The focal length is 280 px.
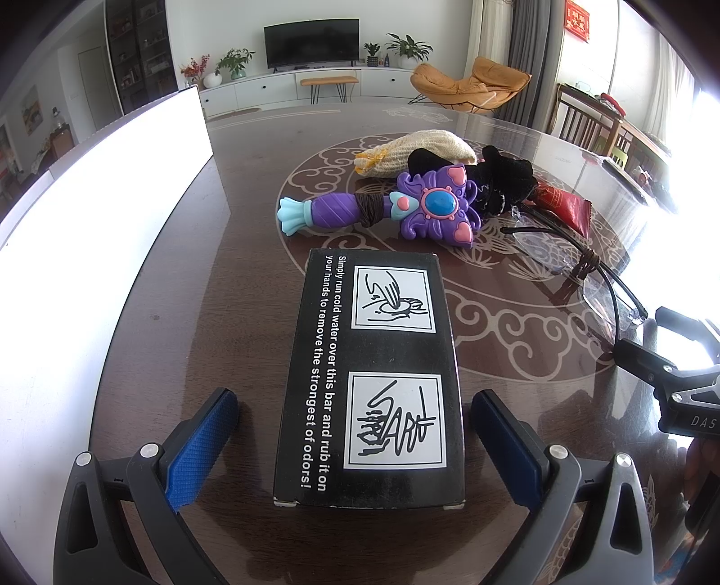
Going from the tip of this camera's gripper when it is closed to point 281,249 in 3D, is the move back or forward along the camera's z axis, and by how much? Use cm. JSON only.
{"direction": "forward", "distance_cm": 4.0}

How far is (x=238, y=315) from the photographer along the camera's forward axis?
14.2 centimetres

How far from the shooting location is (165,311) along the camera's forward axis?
14.4 centimetres

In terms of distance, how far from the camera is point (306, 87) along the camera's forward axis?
1.904 m

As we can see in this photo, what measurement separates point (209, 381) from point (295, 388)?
0.199ft

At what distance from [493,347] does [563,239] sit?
148 millimetres

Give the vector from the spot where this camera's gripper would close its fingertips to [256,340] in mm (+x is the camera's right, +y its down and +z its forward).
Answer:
(-49, -20, 3)

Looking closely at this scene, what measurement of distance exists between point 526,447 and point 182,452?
0.104 metres

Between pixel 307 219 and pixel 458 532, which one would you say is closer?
pixel 458 532

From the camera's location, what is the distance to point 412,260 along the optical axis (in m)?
0.123

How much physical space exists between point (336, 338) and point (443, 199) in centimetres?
10.7

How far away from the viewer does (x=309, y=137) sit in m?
0.290

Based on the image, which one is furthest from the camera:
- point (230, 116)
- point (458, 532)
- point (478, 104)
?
point (230, 116)

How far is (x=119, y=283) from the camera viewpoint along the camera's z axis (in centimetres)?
14.2

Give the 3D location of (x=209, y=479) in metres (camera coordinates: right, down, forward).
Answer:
(-0.063, 0.073, 0.093)

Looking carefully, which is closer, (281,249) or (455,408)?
(455,408)

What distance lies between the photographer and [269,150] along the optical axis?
270mm

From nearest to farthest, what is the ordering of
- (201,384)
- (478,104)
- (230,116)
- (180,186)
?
(201,384)
(180,186)
(478,104)
(230,116)

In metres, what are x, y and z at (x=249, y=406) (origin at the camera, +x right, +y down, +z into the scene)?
(-0.047, 0.042, 0.114)

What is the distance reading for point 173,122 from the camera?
18.3 cm

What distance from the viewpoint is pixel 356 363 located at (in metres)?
0.094

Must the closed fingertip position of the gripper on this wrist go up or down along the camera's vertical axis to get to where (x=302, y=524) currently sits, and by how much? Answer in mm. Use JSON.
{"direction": "down", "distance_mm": 50}

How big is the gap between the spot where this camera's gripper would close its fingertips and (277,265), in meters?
0.085

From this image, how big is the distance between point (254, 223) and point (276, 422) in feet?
0.470

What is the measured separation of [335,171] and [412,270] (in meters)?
0.164

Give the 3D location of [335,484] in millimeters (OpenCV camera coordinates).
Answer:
(-6, 51, 71)
